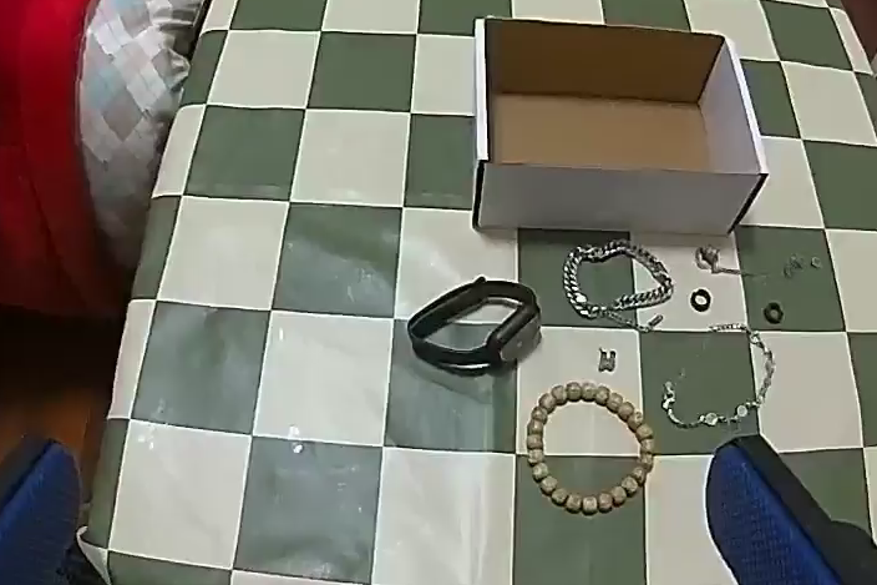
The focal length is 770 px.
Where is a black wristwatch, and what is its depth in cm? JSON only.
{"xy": [503, 347], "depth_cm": 40.9}
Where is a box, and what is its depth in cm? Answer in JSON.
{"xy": [601, 127], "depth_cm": 52.0}
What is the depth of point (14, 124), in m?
0.555
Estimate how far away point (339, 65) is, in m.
0.557
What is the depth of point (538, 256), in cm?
46.9
